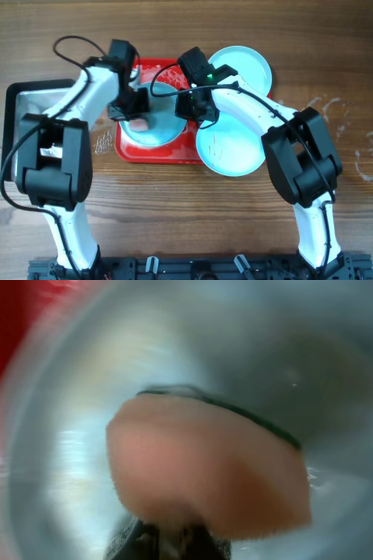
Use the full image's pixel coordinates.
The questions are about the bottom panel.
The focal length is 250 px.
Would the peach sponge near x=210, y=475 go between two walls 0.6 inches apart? No.
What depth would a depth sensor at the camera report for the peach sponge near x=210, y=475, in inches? 3.1
